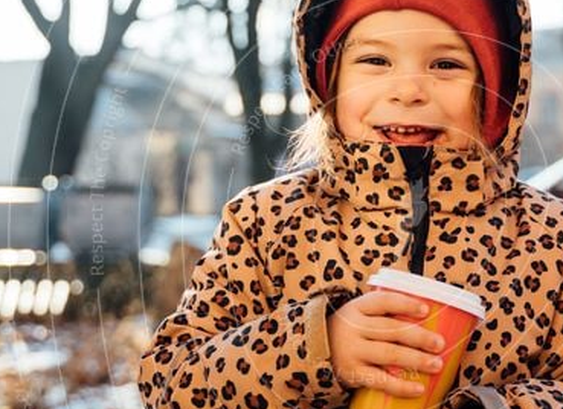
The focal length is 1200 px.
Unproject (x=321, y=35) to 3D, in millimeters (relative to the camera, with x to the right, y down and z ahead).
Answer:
(64, -269, 1944)

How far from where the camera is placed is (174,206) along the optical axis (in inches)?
481

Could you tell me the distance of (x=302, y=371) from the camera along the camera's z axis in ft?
5.12

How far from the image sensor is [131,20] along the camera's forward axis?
4406mm

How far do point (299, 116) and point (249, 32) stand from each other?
302 cm

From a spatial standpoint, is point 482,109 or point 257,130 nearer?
point 482,109

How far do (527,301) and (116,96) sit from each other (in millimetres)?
3123

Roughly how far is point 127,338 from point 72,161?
4.81ft

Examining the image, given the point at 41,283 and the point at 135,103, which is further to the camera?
the point at 135,103

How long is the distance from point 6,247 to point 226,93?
3.32m

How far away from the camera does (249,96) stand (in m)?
4.63

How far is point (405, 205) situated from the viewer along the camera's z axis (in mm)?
1809

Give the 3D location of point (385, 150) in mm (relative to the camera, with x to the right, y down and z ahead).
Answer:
(155, -81, 1803)

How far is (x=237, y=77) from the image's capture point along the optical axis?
474 centimetres

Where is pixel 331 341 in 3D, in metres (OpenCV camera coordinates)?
(0.07, 0.18, 1.57)

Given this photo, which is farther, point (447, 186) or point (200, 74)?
point (200, 74)

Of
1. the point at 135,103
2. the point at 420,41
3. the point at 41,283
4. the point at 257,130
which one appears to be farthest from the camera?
the point at 135,103

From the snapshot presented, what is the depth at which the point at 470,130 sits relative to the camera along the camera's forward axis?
72.3 inches

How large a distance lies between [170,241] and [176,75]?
13.2 ft

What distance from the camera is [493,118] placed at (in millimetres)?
1888

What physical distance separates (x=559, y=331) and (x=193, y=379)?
1.77 ft

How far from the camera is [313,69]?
6.41 ft

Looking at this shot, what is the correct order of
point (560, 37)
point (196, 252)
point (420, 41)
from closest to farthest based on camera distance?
point (420, 41) < point (196, 252) < point (560, 37)
